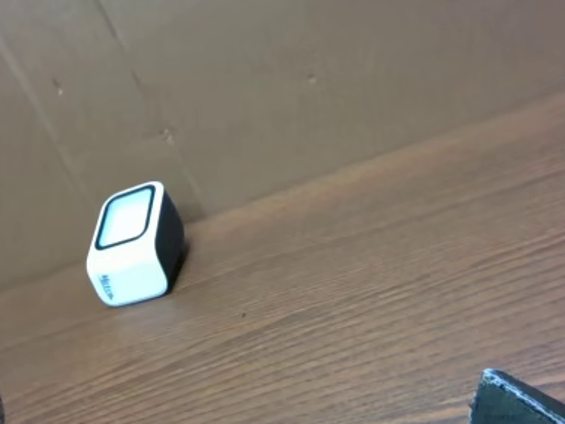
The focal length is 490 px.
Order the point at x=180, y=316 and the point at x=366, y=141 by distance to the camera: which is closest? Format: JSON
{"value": "point at x=180, y=316"}
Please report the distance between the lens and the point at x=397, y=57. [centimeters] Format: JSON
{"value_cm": 57.0}
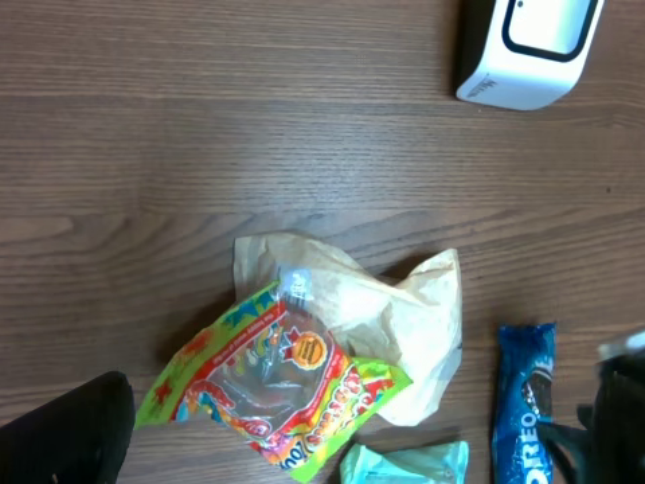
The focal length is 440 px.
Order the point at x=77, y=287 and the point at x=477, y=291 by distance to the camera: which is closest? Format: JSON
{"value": "point at x=77, y=287"}
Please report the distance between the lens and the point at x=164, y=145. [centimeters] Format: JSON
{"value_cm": 34.5}
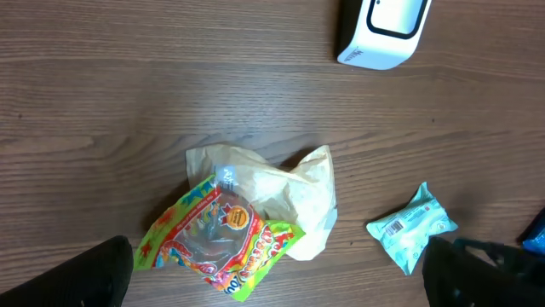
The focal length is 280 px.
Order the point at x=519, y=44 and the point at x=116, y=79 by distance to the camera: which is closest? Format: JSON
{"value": "point at x=116, y=79"}
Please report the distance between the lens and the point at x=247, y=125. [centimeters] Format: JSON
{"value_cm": 36.3}
